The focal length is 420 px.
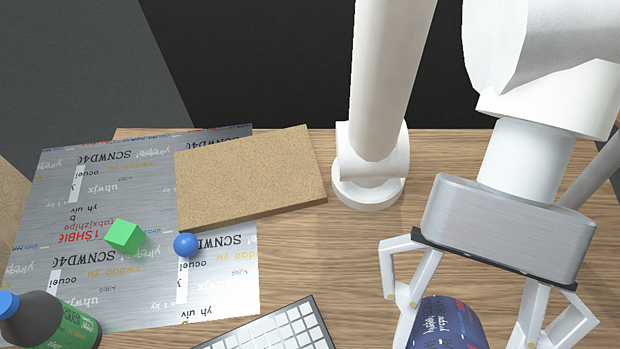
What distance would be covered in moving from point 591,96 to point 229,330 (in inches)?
21.81

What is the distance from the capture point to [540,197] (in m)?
0.247

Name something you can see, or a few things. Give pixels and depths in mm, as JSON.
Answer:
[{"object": "ball", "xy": [185, 244], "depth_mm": 664}, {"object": "block", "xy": [124, 237], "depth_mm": 676}, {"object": "box", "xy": [246, 179], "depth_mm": 744}]

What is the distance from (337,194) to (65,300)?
1.528 feet

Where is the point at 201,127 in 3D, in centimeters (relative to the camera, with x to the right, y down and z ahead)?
(-34.4, -15.0, 133.4)

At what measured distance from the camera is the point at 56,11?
2.300 metres

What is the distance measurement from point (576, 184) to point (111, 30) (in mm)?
2253

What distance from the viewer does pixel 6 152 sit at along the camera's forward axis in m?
1.764

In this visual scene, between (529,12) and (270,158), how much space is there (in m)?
0.591

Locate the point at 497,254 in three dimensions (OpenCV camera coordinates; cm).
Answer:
(11.3, 4.8, 25.5)

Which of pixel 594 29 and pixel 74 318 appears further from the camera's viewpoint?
pixel 74 318

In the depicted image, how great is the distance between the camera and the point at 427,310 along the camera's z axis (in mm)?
324

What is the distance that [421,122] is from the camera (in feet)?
4.141

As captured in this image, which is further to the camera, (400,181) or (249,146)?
(249,146)

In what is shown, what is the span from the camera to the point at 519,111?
0.767 feet

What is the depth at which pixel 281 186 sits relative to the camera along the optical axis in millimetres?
731

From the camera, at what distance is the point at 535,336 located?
0.266 m

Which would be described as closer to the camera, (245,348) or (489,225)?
(489,225)
